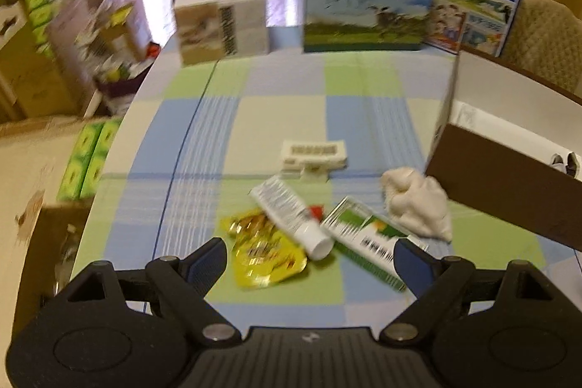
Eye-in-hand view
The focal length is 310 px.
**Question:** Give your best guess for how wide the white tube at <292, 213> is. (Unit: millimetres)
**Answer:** 40

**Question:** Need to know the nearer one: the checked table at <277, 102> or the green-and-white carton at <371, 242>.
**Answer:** green-and-white carton

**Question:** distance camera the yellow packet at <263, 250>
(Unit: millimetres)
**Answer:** 326

